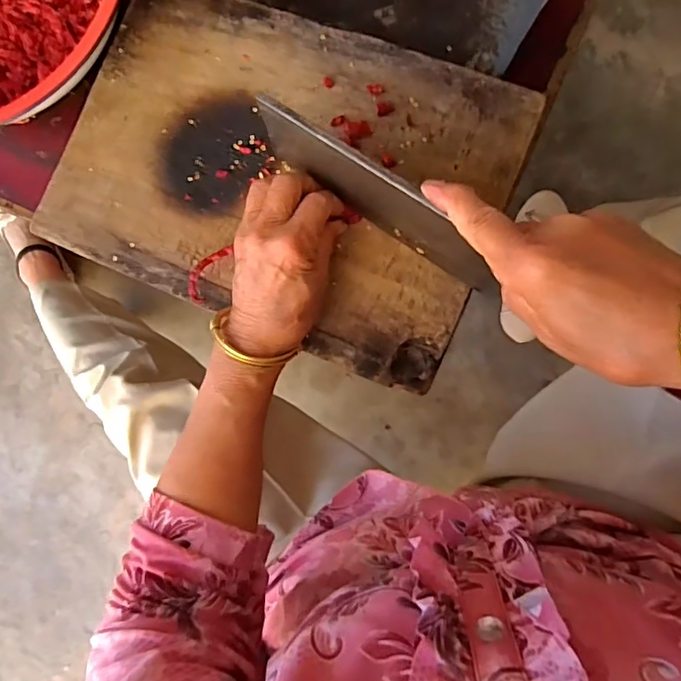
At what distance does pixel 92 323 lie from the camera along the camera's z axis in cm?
66.4

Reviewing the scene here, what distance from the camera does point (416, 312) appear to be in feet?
1.287

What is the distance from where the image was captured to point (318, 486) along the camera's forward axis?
53.8cm

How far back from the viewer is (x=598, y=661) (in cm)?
24.6

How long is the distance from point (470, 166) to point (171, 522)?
0.323 metres

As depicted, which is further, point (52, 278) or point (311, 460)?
point (52, 278)

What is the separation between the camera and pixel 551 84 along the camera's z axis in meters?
0.423

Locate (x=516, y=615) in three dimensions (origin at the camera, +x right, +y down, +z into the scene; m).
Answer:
(0.080, 0.126, 0.269)

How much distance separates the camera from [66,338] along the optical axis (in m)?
0.658

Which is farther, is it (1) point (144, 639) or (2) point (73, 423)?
(2) point (73, 423)

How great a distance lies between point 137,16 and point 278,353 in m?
0.306

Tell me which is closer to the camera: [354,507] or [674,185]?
[354,507]

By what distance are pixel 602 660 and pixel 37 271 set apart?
2.536 feet

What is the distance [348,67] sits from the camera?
390mm

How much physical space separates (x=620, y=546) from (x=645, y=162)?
0.656 metres

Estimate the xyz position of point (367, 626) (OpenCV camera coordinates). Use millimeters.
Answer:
(10, 136, 272)

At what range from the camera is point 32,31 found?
1.298ft

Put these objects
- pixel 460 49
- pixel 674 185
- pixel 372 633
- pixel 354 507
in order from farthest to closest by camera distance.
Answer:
1. pixel 674 185
2. pixel 354 507
3. pixel 460 49
4. pixel 372 633

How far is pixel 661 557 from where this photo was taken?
38.4cm

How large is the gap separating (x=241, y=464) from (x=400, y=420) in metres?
0.513

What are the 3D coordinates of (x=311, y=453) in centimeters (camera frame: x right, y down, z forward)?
(-3.5, 11.4, 56.3)

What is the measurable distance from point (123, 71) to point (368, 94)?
0.664ft

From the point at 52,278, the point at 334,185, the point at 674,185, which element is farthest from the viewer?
the point at 674,185
